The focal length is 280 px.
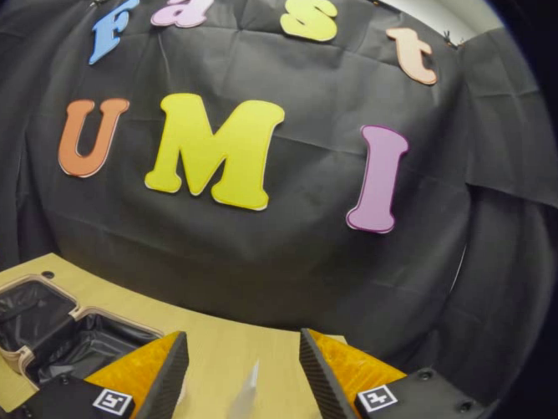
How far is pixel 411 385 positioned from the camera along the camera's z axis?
0.069 meters

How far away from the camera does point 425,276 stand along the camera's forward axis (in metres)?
0.802

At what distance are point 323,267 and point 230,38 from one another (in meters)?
0.897

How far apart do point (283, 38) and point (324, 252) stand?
796mm

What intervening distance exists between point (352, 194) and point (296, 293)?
37.9 cm

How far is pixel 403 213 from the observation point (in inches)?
31.22

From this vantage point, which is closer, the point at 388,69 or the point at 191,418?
the point at 191,418

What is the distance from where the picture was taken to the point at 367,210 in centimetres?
77.7

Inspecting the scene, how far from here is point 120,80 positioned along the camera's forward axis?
2.546 feet

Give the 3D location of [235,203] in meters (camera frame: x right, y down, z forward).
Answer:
(-0.123, -0.021, 0.788)

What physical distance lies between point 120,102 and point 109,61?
252 mm

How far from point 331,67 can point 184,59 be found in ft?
1.566

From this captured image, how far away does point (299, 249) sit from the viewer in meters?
0.790

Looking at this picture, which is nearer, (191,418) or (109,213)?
(191,418)

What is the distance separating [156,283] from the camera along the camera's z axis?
2.687ft

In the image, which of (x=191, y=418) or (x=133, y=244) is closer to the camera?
(x=191, y=418)

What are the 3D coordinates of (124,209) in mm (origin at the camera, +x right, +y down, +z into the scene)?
(-499, -11, 799)

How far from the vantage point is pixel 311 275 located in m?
0.806

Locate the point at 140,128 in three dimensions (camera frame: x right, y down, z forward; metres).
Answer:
(-0.439, -0.317, 0.789)

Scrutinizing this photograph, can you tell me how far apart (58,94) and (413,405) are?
4.445 ft

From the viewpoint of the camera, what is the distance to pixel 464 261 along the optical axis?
0.817 m
